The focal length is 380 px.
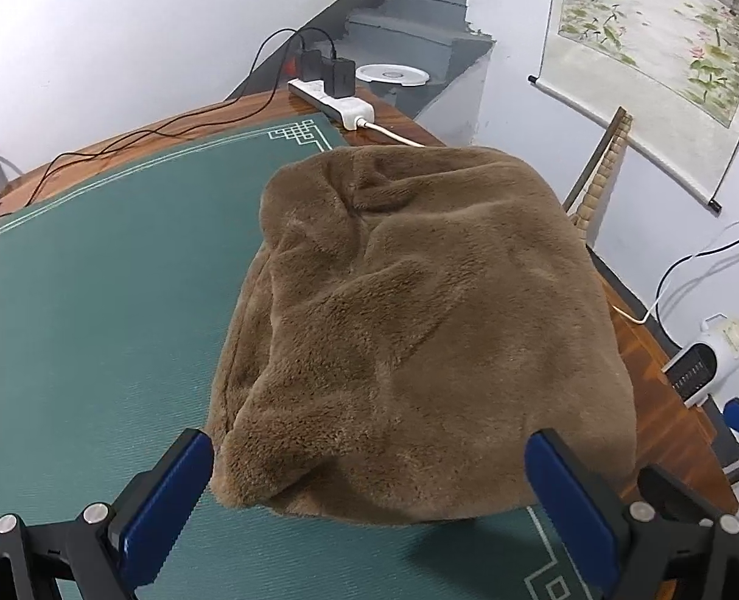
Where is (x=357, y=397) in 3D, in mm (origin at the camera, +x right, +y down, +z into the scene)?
(-5, 41, 155)

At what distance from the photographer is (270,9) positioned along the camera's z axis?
149.4 cm

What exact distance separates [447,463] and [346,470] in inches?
1.68

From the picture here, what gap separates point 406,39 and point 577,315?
1714mm

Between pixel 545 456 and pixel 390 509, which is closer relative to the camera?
pixel 545 456

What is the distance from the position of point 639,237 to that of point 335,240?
1.220 metres

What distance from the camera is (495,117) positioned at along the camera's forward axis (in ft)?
4.656

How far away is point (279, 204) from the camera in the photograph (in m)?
0.213

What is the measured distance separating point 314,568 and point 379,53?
199.9 centimetres

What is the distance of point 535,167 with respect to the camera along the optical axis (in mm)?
1323

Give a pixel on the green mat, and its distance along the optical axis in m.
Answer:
[72, 347], 0.283 m

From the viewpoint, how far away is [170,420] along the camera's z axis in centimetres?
24.8

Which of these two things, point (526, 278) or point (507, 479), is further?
point (526, 278)

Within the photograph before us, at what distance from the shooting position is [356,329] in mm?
166

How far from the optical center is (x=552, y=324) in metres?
0.171

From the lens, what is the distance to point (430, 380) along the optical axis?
0.163m

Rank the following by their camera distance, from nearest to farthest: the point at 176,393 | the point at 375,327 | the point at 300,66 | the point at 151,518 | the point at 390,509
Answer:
the point at 151,518 < the point at 390,509 < the point at 375,327 < the point at 176,393 < the point at 300,66

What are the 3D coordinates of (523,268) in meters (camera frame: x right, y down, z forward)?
(0.082, -0.018, 0.187)
